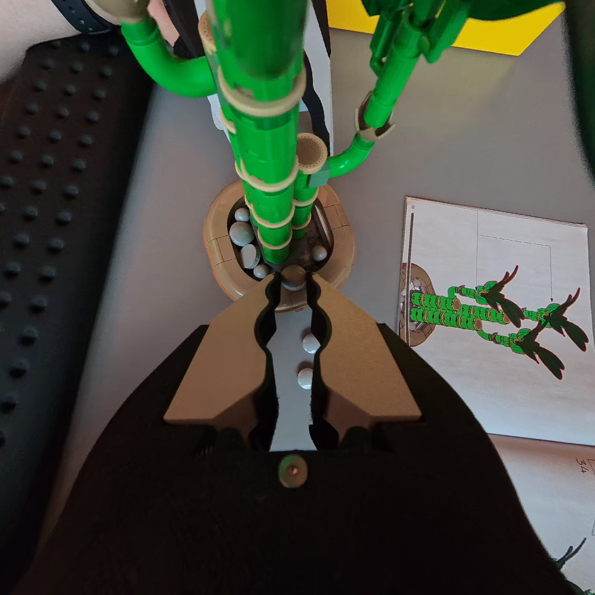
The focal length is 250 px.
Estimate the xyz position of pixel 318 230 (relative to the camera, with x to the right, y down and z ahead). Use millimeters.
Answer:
(14, -46, 170)

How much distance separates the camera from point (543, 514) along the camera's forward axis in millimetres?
189

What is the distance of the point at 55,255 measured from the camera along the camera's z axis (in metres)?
0.18

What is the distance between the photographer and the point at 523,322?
0.716 ft

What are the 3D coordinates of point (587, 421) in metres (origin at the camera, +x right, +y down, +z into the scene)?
(0.233, 0.100, 0.201)

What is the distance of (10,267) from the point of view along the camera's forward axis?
17.6 cm

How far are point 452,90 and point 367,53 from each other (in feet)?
0.31

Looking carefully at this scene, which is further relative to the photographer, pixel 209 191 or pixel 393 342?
pixel 209 191

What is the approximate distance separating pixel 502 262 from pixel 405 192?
4.27 inches

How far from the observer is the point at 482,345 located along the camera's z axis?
21.1 cm

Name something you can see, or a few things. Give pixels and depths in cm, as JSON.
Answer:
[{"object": "stalks", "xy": [267, 180], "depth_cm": 7.2}, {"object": "pot", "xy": [222, 206], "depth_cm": 16.2}]

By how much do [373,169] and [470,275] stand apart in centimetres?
13.2

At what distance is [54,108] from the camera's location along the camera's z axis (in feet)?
0.65

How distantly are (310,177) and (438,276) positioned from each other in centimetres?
17.3

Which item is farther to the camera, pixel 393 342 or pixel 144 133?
pixel 144 133

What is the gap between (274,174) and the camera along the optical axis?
7.0 centimetres

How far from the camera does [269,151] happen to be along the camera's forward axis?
6.2 cm

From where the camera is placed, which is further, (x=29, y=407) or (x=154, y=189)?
(x=154, y=189)
